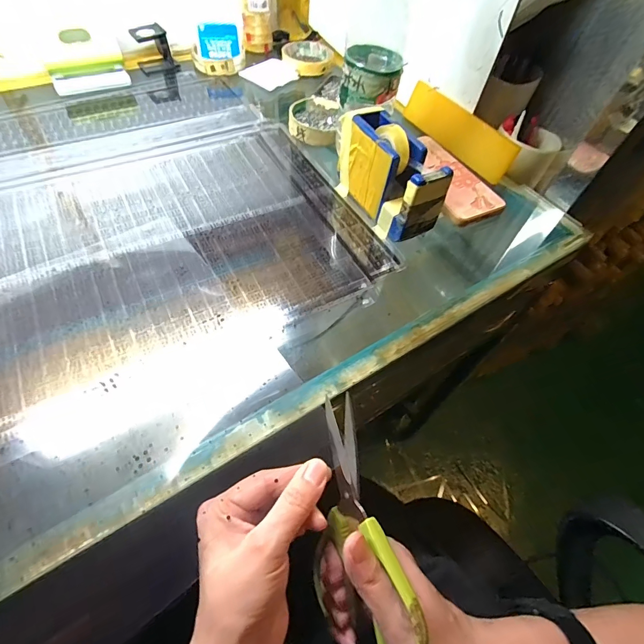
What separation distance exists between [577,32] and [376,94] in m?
0.288

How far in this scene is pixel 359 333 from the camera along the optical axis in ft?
1.760

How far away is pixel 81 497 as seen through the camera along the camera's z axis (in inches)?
9.48

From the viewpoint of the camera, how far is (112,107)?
63.5cm

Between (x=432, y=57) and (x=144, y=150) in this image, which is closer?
(x=144, y=150)

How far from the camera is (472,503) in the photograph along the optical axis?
3.357 ft

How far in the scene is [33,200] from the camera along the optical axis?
39.2 centimetres

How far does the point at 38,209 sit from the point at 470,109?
534 millimetres

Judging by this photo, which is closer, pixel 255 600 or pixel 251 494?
pixel 255 600

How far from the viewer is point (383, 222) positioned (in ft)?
1.319

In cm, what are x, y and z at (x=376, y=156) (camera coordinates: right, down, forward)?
(5.5, -16.7, 37.4)

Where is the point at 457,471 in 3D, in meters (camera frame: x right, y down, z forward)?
(0.392, 0.434, 1.076)

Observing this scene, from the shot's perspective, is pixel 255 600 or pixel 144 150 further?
pixel 144 150

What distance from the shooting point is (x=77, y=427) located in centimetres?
26.5

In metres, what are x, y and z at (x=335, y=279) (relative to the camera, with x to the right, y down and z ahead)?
(0.013, -0.042, 0.365)

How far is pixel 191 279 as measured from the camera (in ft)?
1.145

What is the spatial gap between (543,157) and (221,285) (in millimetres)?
453

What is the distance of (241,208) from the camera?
16.35 inches

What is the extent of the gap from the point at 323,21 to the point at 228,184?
18.65 inches

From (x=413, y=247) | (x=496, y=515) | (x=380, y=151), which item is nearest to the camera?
(x=380, y=151)

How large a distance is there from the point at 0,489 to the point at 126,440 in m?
0.082

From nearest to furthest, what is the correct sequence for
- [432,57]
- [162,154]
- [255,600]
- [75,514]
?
[255,600] < [75,514] < [162,154] < [432,57]

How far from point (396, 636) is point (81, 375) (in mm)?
278
